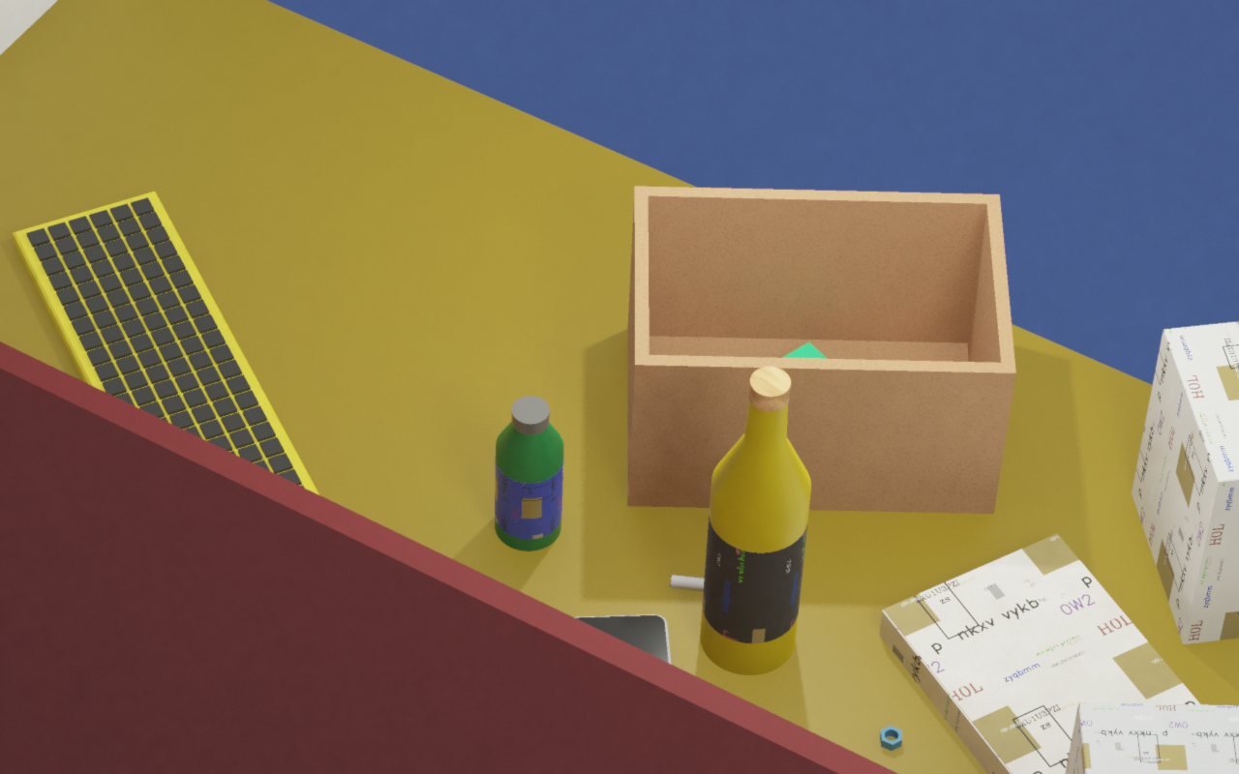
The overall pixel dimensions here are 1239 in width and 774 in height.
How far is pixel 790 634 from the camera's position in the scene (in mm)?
3087

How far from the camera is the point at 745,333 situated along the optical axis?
131.41 inches

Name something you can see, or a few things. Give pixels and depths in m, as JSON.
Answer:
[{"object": "bottle", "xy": [756, 539], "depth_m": 2.977}]

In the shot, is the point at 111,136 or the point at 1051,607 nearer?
the point at 1051,607

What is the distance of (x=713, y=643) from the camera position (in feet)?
10.14

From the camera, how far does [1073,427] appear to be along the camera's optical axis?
3289mm

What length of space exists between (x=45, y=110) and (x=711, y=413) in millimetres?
746

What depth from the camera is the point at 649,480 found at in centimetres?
319.0

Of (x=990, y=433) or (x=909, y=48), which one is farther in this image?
(x=909, y=48)

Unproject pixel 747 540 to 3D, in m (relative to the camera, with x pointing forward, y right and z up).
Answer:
(2.980, 0.097, -0.116)

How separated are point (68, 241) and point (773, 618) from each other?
741 millimetres

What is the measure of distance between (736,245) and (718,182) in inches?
48.99

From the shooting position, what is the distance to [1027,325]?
436.0 cm

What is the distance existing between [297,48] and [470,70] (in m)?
1.05

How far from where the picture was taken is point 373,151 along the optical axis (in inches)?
137.24

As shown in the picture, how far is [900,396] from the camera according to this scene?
311.6cm

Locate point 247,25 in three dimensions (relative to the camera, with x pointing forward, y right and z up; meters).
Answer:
(3.592, -0.340, 0.330)

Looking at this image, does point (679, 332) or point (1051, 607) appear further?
point (679, 332)
